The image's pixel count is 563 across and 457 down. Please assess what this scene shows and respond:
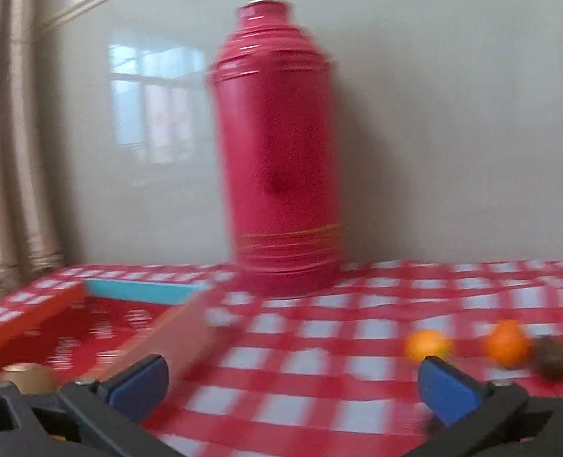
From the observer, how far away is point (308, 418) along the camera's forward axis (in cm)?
24.1

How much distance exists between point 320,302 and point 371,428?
21.1 cm

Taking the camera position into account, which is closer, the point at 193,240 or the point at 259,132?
the point at 259,132

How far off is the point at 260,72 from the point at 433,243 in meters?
0.341

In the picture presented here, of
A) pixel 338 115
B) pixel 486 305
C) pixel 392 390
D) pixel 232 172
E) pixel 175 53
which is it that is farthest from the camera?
pixel 175 53

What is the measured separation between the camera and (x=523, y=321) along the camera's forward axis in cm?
32.0

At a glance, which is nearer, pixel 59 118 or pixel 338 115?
pixel 338 115

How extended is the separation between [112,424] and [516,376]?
287 millimetres

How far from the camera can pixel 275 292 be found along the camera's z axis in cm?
45.2

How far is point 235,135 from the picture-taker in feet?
1.422

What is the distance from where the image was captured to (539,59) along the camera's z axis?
1.401 feet

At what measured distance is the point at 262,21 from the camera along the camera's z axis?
0.423 m

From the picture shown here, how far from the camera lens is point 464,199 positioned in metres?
0.508

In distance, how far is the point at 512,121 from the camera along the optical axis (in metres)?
0.462

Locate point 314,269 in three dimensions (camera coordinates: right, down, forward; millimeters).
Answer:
(39, 48, 452)

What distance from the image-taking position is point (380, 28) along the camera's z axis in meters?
0.494

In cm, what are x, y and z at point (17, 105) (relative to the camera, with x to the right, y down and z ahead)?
(-54.1, -26.8, 63.2)

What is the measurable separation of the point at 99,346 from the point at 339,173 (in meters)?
0.394

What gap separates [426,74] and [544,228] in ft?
0.920

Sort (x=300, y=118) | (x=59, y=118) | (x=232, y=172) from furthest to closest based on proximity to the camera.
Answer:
(x=59, y=118)
(x=232, y=172)
(x=300, y=118)

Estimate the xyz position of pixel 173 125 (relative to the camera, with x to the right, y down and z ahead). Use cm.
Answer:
(-18.3, -17.7, 62.6)

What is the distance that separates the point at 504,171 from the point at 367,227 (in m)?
0.221

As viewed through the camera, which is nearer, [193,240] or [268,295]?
[268,295]
